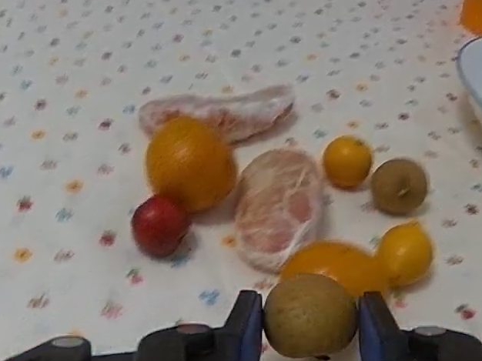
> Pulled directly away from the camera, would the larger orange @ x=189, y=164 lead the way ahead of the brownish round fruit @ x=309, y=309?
yes
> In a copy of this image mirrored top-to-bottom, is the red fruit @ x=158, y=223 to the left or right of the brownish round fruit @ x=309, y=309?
left
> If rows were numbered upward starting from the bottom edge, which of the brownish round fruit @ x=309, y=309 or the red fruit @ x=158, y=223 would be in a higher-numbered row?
the red fruit
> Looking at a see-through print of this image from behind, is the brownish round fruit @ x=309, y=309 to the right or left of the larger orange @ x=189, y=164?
left
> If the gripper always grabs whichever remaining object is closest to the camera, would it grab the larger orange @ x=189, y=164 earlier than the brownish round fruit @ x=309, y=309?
no
